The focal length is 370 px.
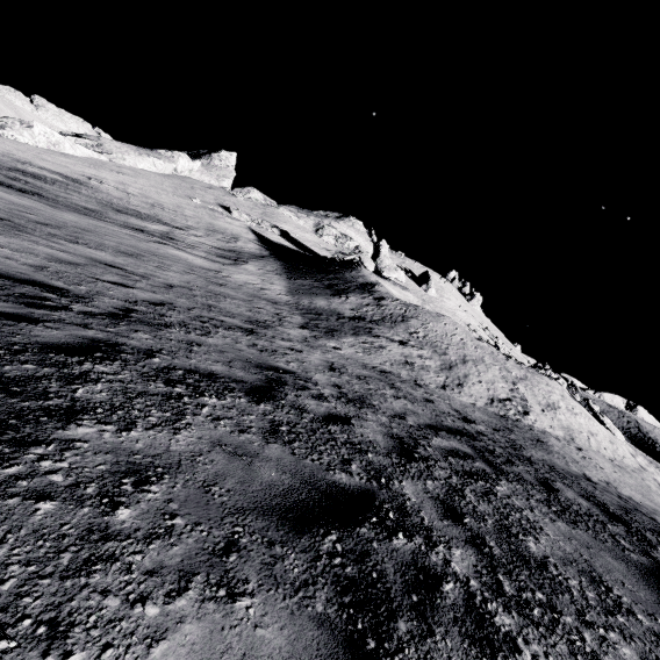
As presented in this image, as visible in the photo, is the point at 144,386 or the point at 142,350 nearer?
the point at 144,386

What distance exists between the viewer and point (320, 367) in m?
8.56

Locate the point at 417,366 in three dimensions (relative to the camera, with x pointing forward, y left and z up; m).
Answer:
(14.21, -3.33, -1.40)

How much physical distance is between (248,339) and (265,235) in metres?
29.9

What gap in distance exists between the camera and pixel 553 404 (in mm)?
17869

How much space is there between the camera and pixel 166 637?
139 centimetres

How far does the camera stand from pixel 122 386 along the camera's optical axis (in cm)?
340

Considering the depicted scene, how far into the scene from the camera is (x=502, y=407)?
1440 centimetres

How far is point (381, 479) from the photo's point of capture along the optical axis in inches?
146

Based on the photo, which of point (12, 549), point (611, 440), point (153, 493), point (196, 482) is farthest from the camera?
point (611, 440)

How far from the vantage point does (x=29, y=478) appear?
1879 millimetres

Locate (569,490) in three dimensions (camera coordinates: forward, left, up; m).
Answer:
(6.87, -4.39, -2.95)

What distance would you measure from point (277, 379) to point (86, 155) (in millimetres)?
35514

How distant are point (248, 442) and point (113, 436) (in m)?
1.15

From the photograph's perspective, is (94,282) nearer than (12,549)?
No

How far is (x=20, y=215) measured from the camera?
10227 mm

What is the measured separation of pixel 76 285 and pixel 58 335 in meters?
3.01

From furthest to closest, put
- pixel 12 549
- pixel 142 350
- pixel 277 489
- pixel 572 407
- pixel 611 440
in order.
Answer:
pixel 572 407 > pixel 611 440 > pixel 142 350 > pixel 277 489 > pixel 12 549

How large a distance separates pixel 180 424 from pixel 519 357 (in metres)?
71.4

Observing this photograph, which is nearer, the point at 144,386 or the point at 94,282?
the point at 144,386

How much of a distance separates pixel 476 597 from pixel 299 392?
3.83 m

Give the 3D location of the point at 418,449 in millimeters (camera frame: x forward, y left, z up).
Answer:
(5493, -1308, -1760)

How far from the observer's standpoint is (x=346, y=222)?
56.8 metres
